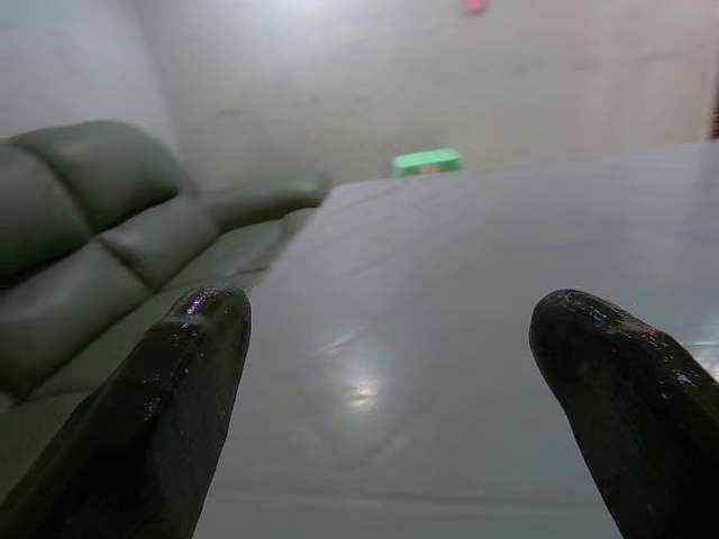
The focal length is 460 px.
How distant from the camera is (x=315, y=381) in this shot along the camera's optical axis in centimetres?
34.7

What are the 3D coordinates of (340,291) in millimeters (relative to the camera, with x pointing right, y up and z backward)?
(-21, -23, -491)

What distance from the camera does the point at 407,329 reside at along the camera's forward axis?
39.5 cm

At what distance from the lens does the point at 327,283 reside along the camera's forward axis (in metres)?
0.517

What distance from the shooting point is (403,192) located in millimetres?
880

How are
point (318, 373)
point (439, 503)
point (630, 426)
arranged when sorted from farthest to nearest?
point (318, 373) > point (439, 503) > point (630, 426)

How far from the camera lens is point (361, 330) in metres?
0.407

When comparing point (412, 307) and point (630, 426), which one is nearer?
point (630, 426)

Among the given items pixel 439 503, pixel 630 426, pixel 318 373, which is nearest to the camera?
pixel 630 426

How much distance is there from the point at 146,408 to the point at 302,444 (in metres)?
0.242

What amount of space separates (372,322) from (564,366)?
329mm

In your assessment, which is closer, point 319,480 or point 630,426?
point 630,426

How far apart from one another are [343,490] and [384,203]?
2.134 ft

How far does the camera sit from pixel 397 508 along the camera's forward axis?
0.760 ft

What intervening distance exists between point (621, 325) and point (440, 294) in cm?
36.7

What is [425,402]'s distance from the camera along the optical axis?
30.1cm

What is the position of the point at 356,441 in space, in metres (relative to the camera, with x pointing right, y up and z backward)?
(-0.002, -0.105, -0.279)

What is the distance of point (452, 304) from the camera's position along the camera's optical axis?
42.2 centimetres

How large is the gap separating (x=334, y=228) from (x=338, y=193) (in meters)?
0.168

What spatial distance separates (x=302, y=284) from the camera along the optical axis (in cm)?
52.9

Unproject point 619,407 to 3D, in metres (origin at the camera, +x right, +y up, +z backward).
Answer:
(0.041, -0.022, -0.072)

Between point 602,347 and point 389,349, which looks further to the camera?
point 389,349

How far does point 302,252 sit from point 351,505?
0.452 metres
